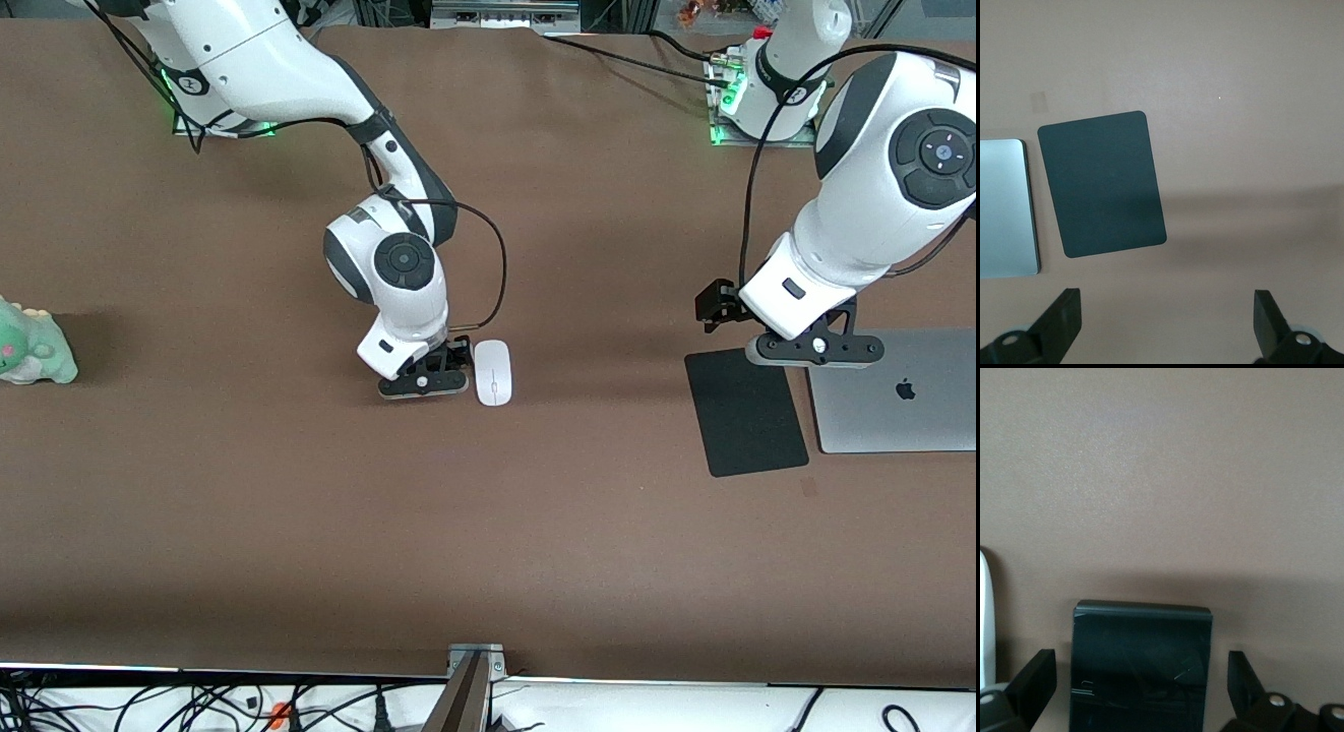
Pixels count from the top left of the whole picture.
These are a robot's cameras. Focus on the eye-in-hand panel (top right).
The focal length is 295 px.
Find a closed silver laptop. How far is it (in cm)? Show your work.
Location: (984, 208)
Endpoints: (985, 140), (990, 278)
Span in the image = √((990 − 985)² + (278 − 140)²) = 138 px
Physical span ≈ 21.1 cm
Depth = focal length × physical span ÷ span in the image = 295 × 21.1 ÷ 138 = 45.1 cm
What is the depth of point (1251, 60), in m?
0.431
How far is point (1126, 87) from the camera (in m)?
0.430
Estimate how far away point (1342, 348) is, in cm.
50.1
